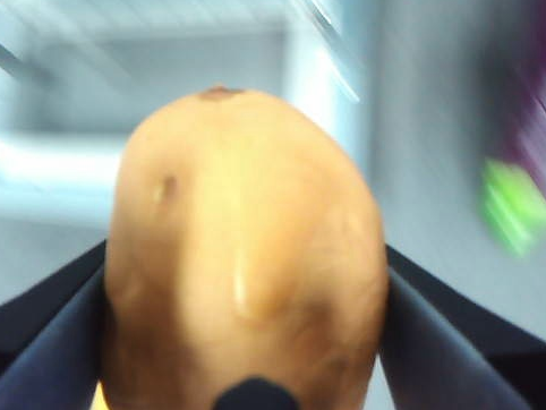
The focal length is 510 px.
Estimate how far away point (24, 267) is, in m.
0.390
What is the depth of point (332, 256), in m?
0.087
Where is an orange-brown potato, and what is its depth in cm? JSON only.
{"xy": [246, 256], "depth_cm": 8.1}
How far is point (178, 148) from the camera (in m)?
0.091
